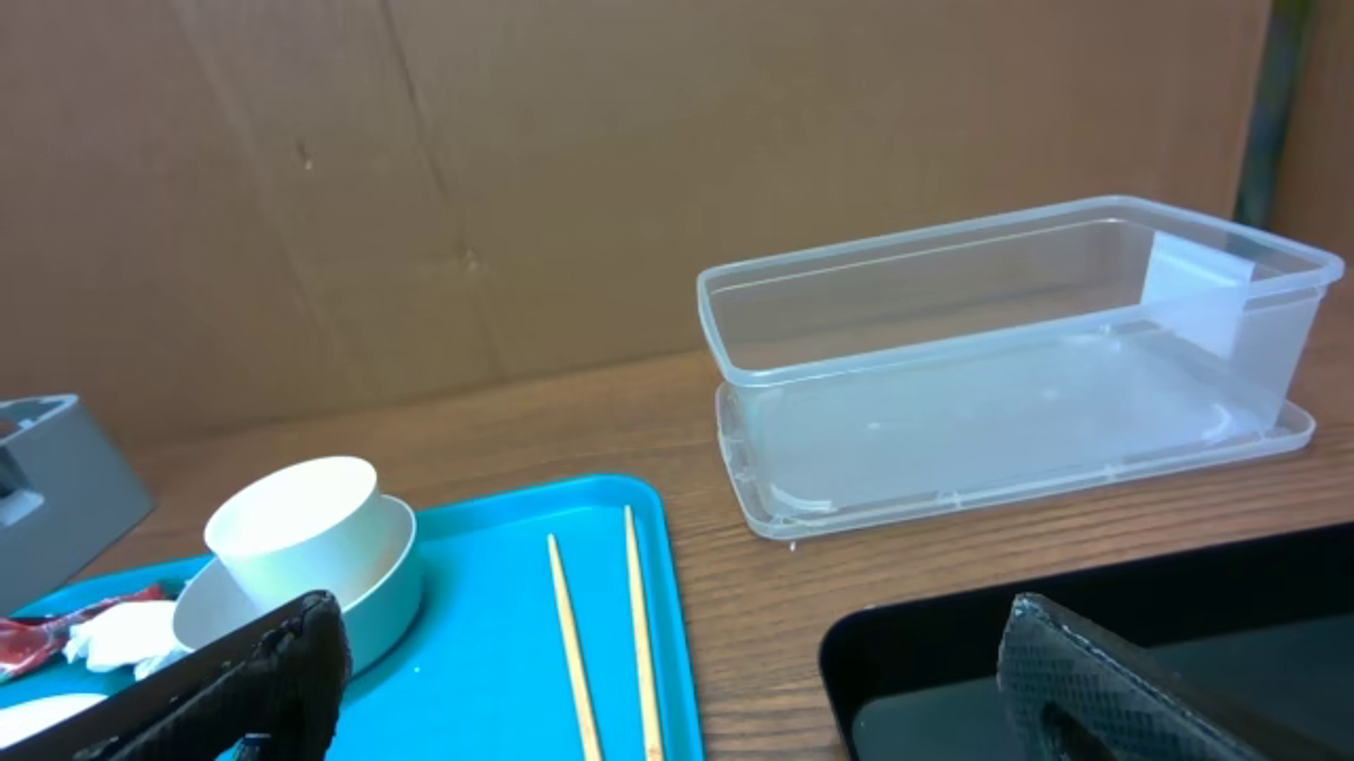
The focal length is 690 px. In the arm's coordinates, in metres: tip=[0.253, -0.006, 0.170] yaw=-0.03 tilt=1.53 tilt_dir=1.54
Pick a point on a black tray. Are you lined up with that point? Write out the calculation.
Black tray: pixel (1238, 609)
Where the gripper would land if lowered straight down: below the image
Offset right in the image ≈ 0.203 m
Offset up in the image ≈ 0.135 m
Image right, in the arm's axes = (cos(yaw), sin(yaw)) = (cos(-0.03), sin(-0.03)) = (1.000, -0.030)
Image up, in the arm's axes = (-sin(yaw), cos(yaw)) = (0.030, 1.000)
Move = offset right × image right + offset up × image up = 0.203 × (1.000, -0.030) + 0.135 × (0.030, 1.000) = (0.207, 0.129) m
Target = tip + move = (0.253, -0.006) + (0.207, 0.129) = (0.460, 0.123) m
Distance to move = √(0.207² + 0.129²) = 0.244 m
Lined up (within 0.02 m)? 0.244 ≥ 0.02, so no
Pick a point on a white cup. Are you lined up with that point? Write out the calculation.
White cup: pixel (326, 550)
Where the gripper would land if lowered straight down: below the image
Offset right in the image ≈ -0.179 m
Offset up in the image ≈ 0.175 m
Image right, in the arm's axes = (cos(yaw), sin(yaw)) = (cos(-0.03), sin(-0.03)) = (1.000, -0.030)
Image up, in the arm's axes = (-sin(yaw), cos(yaw)) = (0.030, 1.000)
Move = offset right × image right + offset up × image up = -0.179 × (1.000, -0.030) + 0.175 × (0.030, 1.000) = (-0.174, 0.180) m
Target = tip + move = (0.253, -0.006) + (-0.174, 0.180) = (0.079, 0.174) m
Distance to move = √((-0.174)² + 0.180²) = 0.250 m
Lined up (within 0.02 m)? 0.250 ≥ 0.02, so no
